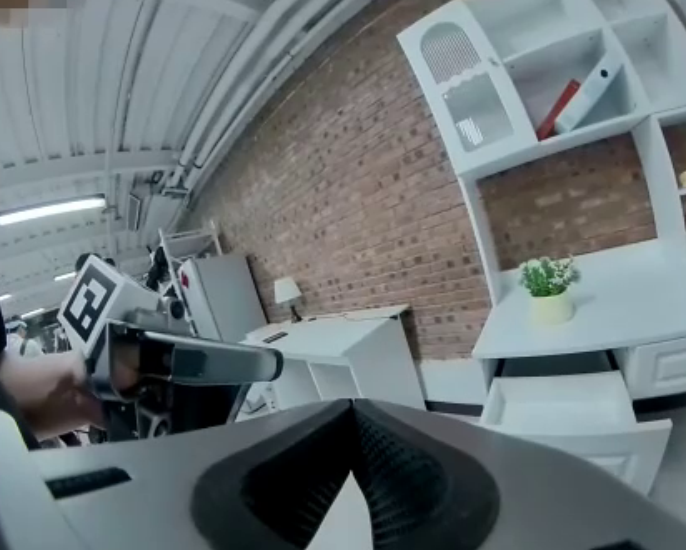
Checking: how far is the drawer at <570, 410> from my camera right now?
Looks like 453 millimeters.
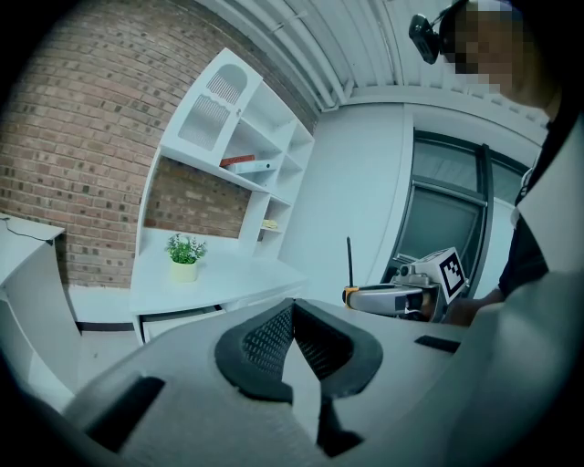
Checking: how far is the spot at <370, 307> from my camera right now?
Looks like 154 millimeters.
